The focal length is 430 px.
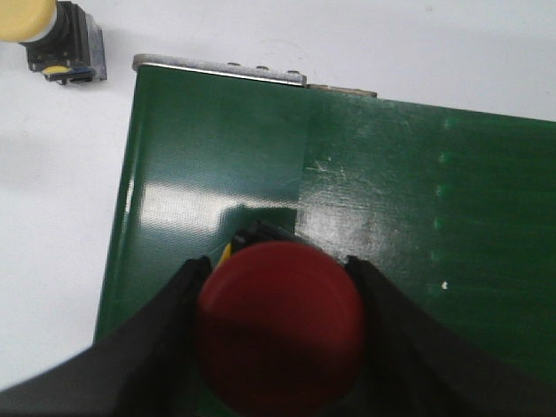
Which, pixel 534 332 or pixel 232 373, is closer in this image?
pixel 232 373

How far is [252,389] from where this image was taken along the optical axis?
0.323 ft

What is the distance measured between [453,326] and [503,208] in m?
0.056

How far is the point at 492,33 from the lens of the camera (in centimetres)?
26.9

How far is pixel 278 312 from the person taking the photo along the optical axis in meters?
0.099

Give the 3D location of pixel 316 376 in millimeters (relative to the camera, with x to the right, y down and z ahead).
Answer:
(8, 37, 99)

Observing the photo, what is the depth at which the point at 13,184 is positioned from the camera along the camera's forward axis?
0.260 metres

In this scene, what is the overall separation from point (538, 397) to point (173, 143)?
16.4 centimetres

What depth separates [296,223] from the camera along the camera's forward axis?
0.194m

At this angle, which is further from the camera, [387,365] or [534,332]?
[534,332]

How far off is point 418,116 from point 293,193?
0.066 metres

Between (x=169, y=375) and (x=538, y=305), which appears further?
(x=538, y=305)

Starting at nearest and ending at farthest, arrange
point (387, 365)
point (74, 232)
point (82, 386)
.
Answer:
1. point (82, 386)
2. point (387, 365)
3. point (74, 232)

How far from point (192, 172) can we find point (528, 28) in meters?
0.229

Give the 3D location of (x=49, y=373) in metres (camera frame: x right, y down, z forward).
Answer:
(-0.036, 0.026, 0.070)

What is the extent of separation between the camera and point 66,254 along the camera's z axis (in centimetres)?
25.9

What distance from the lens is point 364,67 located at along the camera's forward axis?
0.874 ft

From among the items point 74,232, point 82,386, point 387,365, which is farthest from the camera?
point 74,232

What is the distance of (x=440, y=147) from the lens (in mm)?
195

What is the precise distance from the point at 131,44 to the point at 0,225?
0.437 feet

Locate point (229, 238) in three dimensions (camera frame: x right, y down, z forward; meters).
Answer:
(-0.022, 0.013, 0.193)

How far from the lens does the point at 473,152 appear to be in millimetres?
195

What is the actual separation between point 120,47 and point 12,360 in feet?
0.640
